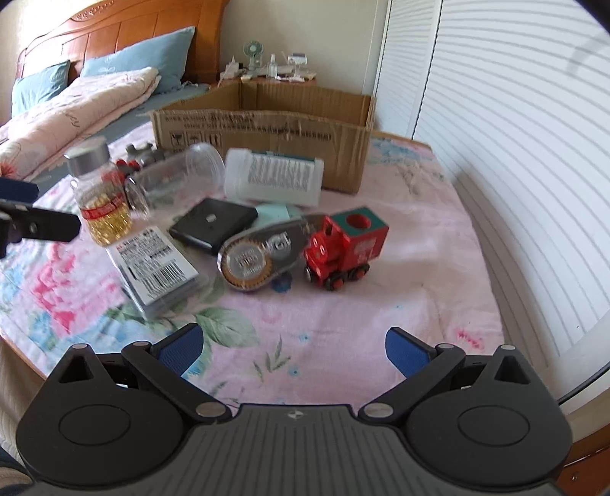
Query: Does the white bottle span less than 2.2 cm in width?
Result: no
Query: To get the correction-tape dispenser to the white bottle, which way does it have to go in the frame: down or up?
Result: up
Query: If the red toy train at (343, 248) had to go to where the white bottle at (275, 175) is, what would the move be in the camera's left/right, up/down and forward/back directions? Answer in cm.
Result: 4.7 to the left, 6.2 up, 4.8 forward
